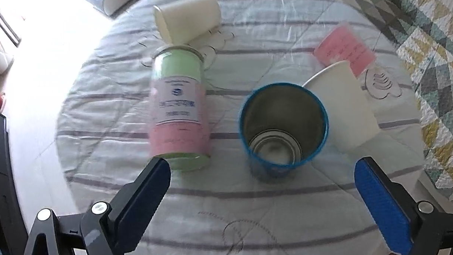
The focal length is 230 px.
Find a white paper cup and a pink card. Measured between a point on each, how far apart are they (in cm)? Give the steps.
White paper cup: at (344, 105), depth ≈ 23.0 cm
Pink card: at (344, 50), depth ≈ 27.4 cm
Difference in the image plane ≈ 7.0 cm
Depth difference = 27.4 - 23.0 = 4.4 cm
Straight-line distance = sqrt(difference in the image plane^2 + depth difference^2) = sqrt(7.0^2 + 4.4^2) = 8.3 cm
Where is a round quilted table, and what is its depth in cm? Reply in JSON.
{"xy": [229, 220], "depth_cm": 21.7}
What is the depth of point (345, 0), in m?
0.938
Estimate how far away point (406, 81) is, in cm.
32.0
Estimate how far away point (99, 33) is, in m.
1.339
